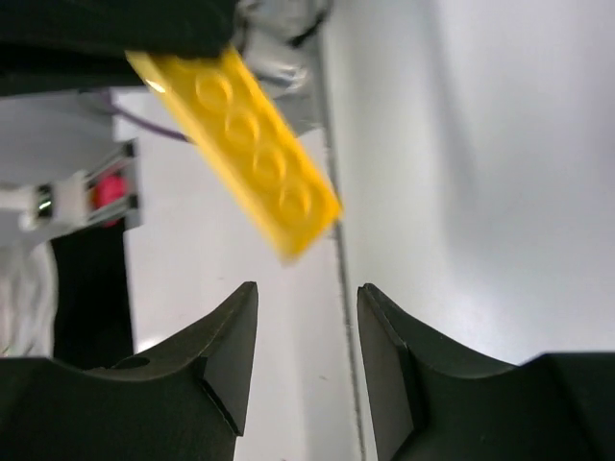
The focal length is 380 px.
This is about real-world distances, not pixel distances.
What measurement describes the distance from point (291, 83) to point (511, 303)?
0.325 metres

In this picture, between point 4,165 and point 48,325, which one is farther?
point 4,165

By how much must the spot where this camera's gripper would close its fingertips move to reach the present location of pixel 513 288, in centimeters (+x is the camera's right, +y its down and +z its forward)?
(16.1, 2.1, 15.0)

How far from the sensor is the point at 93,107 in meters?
1.252

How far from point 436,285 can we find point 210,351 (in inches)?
11.63

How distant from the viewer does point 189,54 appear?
4.70 inches

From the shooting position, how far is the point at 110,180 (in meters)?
0.844

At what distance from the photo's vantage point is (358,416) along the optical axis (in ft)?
1.346

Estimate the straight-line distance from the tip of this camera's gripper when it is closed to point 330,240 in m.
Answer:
0.276

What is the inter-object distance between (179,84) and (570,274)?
11.23 inches

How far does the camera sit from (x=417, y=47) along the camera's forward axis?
34.5cm

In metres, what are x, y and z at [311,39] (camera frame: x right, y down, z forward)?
(-0.003, -0.224, 0.430)

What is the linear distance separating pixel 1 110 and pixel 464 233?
4.826 feet

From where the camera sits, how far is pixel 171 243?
2.236ft

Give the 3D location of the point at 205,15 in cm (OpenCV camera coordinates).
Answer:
(-3.5, -7.0, 11.9)

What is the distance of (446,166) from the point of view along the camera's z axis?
33.2 centimetres

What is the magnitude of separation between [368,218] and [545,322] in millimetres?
181

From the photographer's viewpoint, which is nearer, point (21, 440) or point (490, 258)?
point (21, 440)

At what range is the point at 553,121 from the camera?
27.5 cm

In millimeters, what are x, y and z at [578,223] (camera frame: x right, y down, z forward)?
(188, -9, 267)

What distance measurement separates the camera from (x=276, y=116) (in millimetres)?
133

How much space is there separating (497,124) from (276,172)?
0.243 metres

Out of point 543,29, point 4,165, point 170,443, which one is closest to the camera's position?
point 170,443

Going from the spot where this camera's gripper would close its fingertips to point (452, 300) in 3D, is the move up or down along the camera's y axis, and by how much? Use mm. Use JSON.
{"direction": "down", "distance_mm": 36}

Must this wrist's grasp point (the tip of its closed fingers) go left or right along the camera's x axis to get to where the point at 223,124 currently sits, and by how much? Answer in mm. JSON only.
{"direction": "left", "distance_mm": 27}

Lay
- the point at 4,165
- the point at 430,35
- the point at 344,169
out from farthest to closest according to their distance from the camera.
the point at 4,165 → the point at 344,169 → the point at 430,35

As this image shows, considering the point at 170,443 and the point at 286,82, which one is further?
the point at 286,82
